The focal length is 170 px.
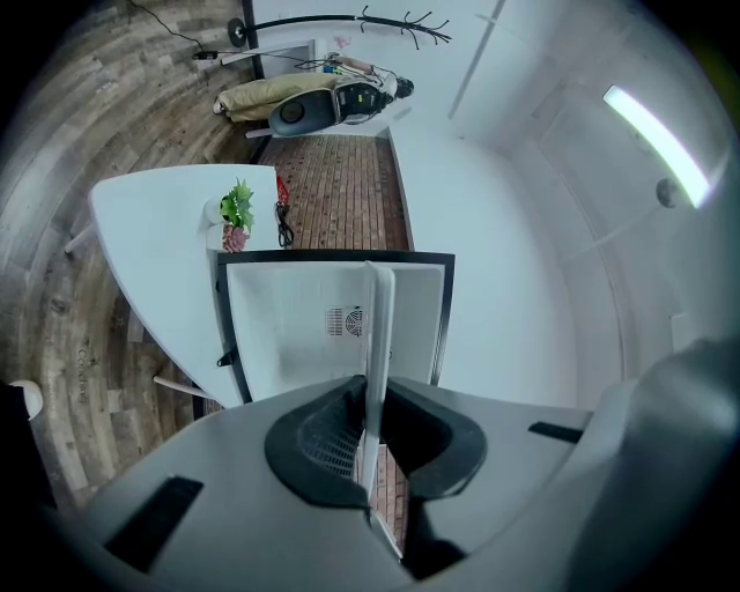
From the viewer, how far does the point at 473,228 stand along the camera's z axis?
1.172 meters

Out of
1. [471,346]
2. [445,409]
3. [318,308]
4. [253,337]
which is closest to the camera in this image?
[445,409]

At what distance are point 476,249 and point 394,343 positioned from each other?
1006 mm

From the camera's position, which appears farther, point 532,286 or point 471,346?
point 532,286

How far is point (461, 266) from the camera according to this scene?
1061 mm

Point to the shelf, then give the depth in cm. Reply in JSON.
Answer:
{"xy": [378, 348], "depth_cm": 8.6}

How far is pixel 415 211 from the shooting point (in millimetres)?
1142

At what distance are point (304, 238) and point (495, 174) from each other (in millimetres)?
2114

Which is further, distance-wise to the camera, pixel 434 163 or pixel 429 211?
pixel 434 163

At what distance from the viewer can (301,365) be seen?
0.535 m

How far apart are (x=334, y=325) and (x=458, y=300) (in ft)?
2.616

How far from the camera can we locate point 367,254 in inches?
11.66

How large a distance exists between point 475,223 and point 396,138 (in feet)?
3.951

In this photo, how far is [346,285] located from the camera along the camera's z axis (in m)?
0.507

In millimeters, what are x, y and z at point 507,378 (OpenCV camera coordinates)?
(879, 548, 885)

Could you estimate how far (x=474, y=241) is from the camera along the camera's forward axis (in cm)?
113.8

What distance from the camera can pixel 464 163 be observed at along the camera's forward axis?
142.8 centimetres

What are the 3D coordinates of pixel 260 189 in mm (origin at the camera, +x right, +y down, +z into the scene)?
(-327, -314, 427)
